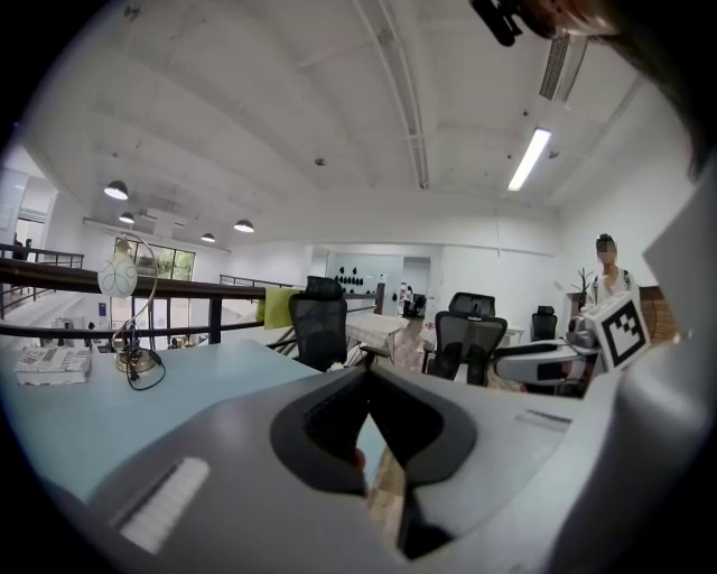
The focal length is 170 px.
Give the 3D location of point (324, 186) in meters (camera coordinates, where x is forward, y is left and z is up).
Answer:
(3.868, 0.953, 2.447)

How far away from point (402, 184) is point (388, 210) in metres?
0.764

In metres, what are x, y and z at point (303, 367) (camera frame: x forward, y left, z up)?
(0.610, 0.234, -0.332)

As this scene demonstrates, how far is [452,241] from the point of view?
118.66 inches

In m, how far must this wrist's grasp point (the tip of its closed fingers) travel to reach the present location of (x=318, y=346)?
1.131

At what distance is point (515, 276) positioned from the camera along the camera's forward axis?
101.94 inches

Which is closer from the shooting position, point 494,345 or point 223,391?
point 223,391

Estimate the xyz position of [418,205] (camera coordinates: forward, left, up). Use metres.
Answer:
(3.306, -1.193, 1.655)

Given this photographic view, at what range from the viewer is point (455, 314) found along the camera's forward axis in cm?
110.2

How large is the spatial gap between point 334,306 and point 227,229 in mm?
6457

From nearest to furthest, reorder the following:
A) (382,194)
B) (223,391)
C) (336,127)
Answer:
1. (223,391)
2. (336,127)
3. (382,194)

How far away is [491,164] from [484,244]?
1.497m

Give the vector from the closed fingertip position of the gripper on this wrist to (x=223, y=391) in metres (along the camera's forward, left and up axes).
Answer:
(0.230, 0.390, -0.245)

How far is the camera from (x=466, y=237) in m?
2.931

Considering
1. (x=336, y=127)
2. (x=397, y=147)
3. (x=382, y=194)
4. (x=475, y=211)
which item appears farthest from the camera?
(x=382, y=194)

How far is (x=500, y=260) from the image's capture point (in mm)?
2734

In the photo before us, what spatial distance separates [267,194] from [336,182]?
197.7 cm

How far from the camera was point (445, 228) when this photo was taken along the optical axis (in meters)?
3.081

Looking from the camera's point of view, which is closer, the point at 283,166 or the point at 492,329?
the point at 492,329

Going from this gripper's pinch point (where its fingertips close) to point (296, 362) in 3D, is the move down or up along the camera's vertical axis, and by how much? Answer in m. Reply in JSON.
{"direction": "down", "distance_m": 0.276}

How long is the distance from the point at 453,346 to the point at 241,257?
21.567 ft

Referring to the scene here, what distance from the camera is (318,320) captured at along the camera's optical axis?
1.174m

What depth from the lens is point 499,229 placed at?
8.929 feet

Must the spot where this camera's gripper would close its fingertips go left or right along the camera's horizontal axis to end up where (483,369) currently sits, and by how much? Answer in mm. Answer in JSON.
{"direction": "right", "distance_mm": 927}

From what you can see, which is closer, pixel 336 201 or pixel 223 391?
pixel 223 391

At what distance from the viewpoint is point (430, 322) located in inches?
162.63

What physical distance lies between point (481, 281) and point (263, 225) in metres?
5.958
